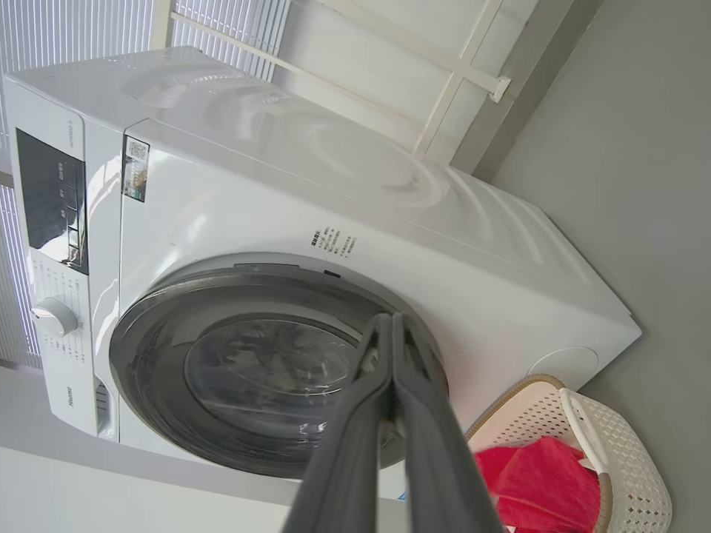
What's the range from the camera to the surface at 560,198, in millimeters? 756 millimeters
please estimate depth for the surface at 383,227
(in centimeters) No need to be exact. 40 centimeters
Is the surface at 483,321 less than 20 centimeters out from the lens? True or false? false
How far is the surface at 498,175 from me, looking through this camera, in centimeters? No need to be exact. 104 centimeters
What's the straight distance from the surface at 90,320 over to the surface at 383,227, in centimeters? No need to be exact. 42 centimeters
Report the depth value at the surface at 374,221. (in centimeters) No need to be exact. 40 centimeters
